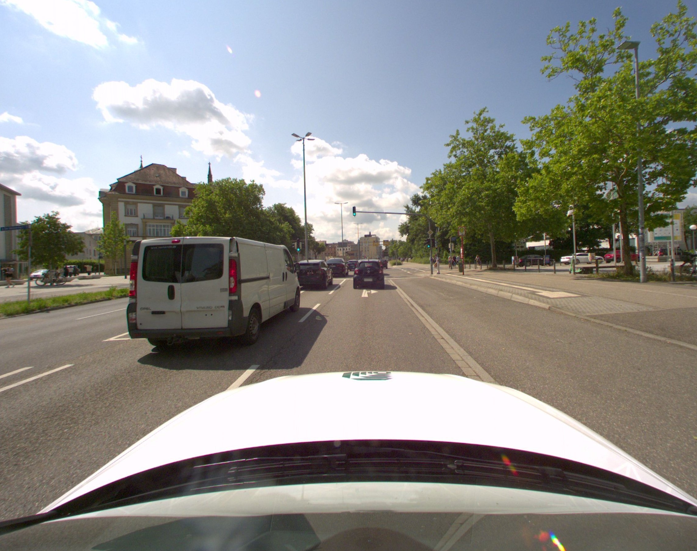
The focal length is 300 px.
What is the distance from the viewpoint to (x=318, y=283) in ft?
49.4

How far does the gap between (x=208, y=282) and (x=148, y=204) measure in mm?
68072

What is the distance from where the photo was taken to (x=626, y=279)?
10.7m

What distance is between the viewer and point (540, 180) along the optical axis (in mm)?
12095

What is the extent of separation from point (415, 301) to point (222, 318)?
272 inches

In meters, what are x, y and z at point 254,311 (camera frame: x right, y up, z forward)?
(-1.75, -0.66, 5.74)

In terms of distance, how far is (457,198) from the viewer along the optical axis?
21671 millimetres

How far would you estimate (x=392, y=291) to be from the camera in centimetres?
1387

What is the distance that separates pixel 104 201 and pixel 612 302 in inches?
3083

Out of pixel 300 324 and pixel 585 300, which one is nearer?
pixel 300 324

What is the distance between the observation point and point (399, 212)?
87.6ft

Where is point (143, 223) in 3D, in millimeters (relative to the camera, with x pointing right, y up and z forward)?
(-38276, 9706, 57108)

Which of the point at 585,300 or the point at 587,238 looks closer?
the point at 585,300

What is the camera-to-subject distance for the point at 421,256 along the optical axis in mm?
71611

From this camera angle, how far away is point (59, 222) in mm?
25722

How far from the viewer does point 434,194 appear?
91.5 ft

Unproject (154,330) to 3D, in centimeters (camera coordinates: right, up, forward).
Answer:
(-294, -81, 473)

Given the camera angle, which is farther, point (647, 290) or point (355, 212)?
point (355, 212)

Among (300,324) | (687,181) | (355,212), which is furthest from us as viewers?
(355,212)

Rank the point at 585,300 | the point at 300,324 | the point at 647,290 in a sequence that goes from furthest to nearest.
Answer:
the point at 647,290 → the point at 585,300 → the point at 300,324

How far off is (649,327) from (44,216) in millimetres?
37171

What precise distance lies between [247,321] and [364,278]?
9.89 m

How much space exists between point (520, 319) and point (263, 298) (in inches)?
216
